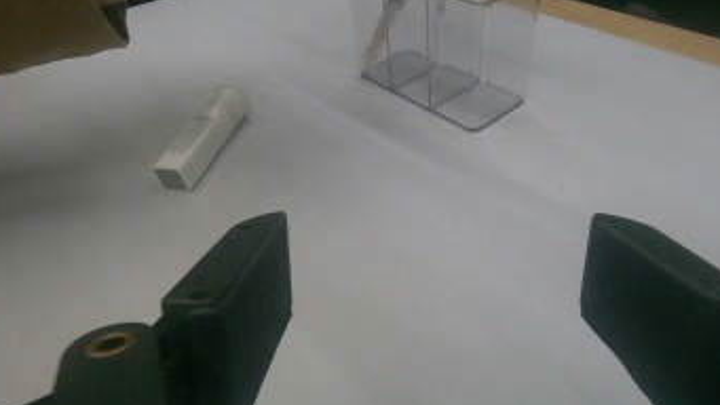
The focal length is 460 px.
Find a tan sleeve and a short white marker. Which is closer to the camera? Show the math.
Tan sleeve: at (22, 13), depth ≈ 23.3 cm
Short white marker: at (201, 138), depth ≈ 29.3 cm
Depths: 23.3 < 29.3
Closer to the camera: tan sleeve
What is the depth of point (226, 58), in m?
0.422
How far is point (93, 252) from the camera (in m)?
0.255
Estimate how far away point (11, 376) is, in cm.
20.3
